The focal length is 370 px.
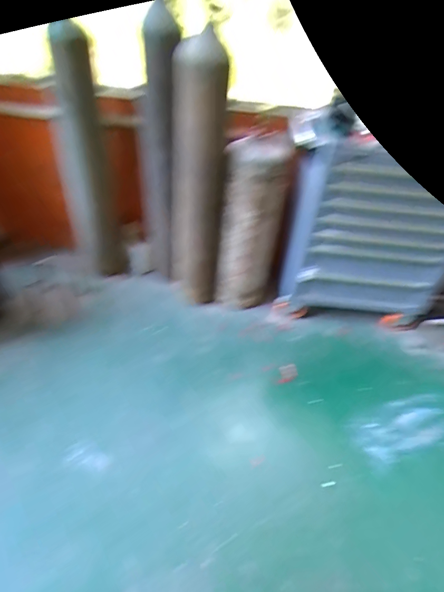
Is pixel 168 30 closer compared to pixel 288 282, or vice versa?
pixel 168 30

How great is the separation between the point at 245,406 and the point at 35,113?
4.780 ft

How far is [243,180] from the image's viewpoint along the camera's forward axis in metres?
1.612

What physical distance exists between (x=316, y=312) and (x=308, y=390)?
0.457 metres

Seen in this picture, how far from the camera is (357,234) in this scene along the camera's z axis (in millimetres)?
1659

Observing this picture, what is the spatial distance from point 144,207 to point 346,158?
1174 mm

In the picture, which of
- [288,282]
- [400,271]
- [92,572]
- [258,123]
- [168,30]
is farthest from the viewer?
[288,282]

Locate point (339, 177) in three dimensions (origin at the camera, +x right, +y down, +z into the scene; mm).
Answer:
(466, -468, 1466)

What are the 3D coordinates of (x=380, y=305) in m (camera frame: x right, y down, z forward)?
(0.836, 0.051, 1.952)

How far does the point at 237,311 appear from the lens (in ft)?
6.656

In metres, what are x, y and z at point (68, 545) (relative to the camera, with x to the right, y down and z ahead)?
(-0.503, 0.818, 1.215)

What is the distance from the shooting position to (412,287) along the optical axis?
6.026ft

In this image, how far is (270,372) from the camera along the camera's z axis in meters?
1.805

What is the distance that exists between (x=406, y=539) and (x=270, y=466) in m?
0.514

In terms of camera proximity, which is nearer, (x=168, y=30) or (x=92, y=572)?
(x=92, y=572)

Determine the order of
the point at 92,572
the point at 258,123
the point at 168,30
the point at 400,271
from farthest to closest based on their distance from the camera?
the point at 400,271 > the point at 258,123 > the point at 168,30 > the point at 92,572

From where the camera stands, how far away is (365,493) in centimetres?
141.0

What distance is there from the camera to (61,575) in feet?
3.835

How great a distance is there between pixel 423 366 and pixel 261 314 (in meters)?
0.844

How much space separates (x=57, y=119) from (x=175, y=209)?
68.6 centimetres

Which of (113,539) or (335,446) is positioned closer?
(113,539)

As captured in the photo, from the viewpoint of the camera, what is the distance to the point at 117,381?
5.839ft

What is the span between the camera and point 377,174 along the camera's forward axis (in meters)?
1.439
